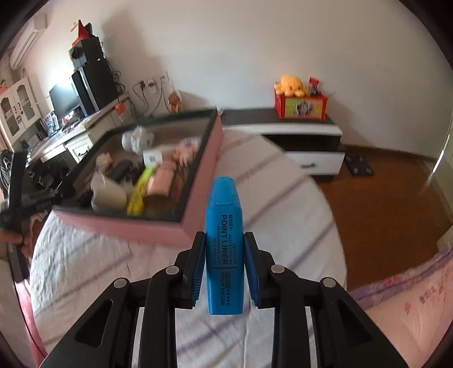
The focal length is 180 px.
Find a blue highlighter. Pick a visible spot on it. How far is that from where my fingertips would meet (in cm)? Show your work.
Where the fingertips would meet: pixel (224, 241), depth: about 12.9 cm
Blue highlighter: pixel (223, 226), depth: about 10.4 cm
Forward = object depth - fingertip depth = 10.4 - 12.9 = -2.5 cm
Right of the fingertips: about -0.1 cm
Down from the fingertips: about -1.7 cm
Total distance = sqrt(forward^2 + right^2 + down^2) = sqrt((-2.5)^2 + (-0.1)^2 + (-1.7)^2) = 3.0 cm
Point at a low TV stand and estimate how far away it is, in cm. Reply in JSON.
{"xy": [300, 136], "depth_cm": 92.3}
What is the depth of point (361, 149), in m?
1.25
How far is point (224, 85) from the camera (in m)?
1.06
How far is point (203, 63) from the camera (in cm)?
94.1
